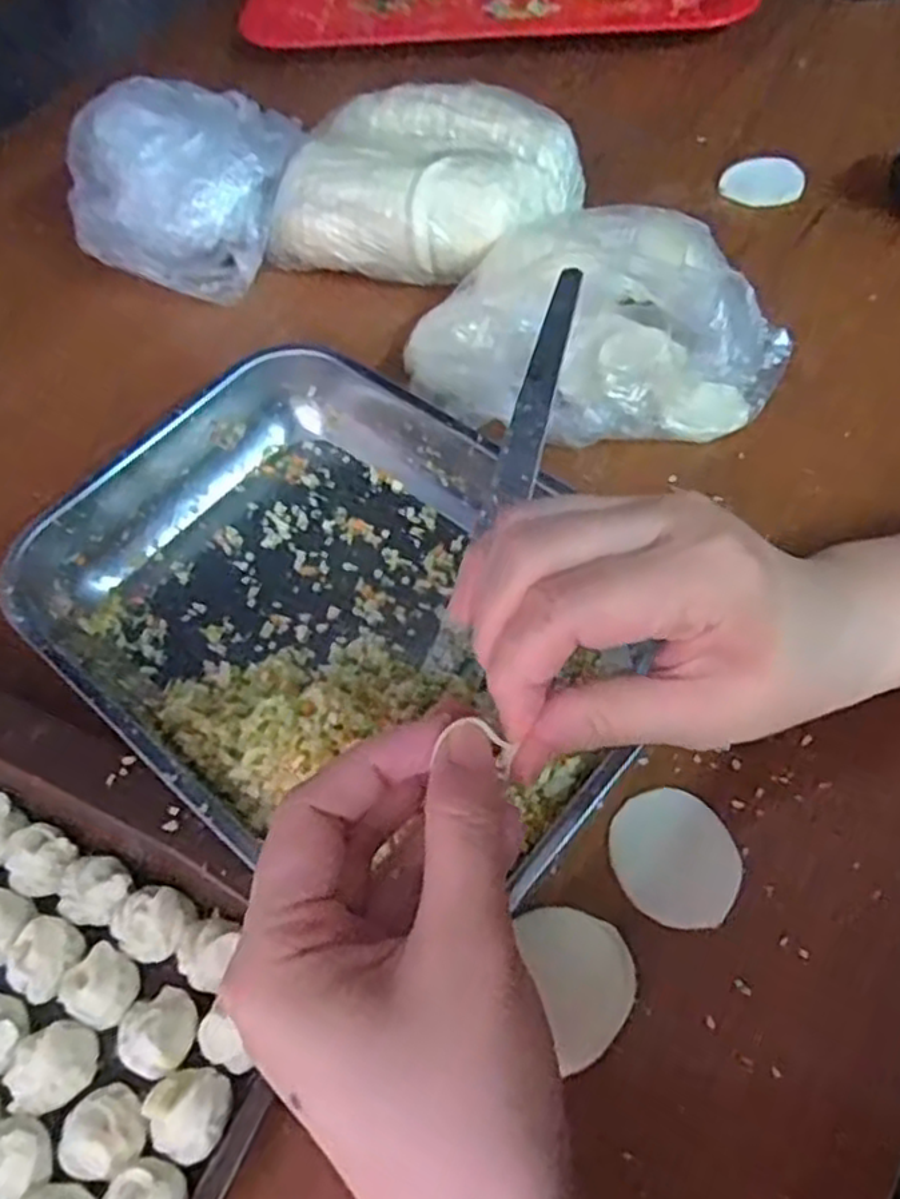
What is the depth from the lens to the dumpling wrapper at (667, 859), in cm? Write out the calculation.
Opposite edges: (673, 788), (673, 929)
Physical span across the line of sight ≈ 5.0 cm
Span in the image = 929 - 788 = 141 px
Focal length ≈ 870 px
Distance from the camera = focal length × physical span / span in the image = 870 × 5.0 / 141 = 30.9 cm
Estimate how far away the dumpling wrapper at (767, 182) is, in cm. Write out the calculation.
Opposite edges: (717, 183), (805, 182)
Physical span across the line of sight ≈ 5.2 cm
Span in the image = √((805 - 717)² + (183 - 182)²) = 88 px
Distance from the camera = focal length × physical span / span in the image = 870 × 5.2 / 88 = 51.4 cm
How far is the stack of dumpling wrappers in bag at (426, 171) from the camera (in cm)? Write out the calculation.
Opposite edges: (277, 187), (586, 187)
Physical span across the line of sight ≈ 17.2 cm
Span in the image = 586 - 277 = 309 px
Distance from the camera = focal length × physical span / span in the image = 870 × 17.2 / 309 = 48.4 cm
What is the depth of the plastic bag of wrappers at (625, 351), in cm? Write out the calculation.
Opposite edges: (402, 356), (790, 342)
Physical span across the line of sight ≈ 18.7 cm
Span in the image = √((790 - 402)² + (356 - 342)²) = 388 px
Distance from the camera = focal length × physical span / span in the image = 870 × 18.7 / 388 = 41.9 cm
